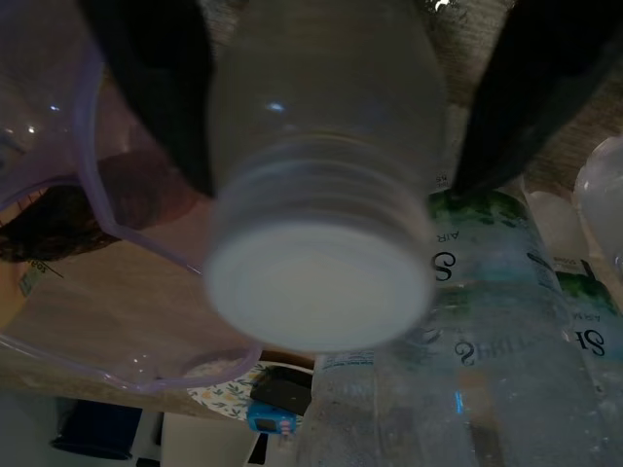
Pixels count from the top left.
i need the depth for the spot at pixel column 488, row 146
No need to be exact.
Roughly 8 cm
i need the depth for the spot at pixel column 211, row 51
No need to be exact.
Roughly 8 cm
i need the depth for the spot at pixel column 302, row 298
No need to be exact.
Roughly 7 cm
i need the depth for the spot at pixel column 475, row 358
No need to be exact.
Roughly 10 cm
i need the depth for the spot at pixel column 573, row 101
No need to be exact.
Roughly 7 cm
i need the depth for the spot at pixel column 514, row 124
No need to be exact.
Roughly 7 cm
